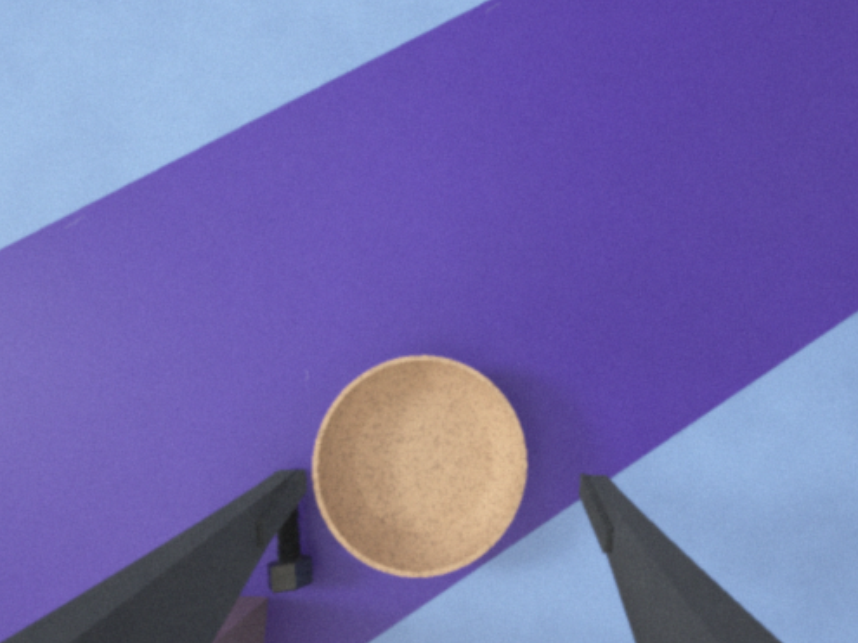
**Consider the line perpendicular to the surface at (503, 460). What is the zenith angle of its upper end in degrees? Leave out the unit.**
51

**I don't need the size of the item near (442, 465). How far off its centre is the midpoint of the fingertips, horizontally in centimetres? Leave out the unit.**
1.1

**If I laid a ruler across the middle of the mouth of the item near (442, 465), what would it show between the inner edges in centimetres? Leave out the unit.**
8.0

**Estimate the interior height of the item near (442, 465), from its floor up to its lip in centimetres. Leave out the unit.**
1.7

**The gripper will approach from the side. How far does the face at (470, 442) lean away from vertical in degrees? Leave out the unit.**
90

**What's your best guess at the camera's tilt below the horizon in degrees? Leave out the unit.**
77

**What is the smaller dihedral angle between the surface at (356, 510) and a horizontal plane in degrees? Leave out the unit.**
49

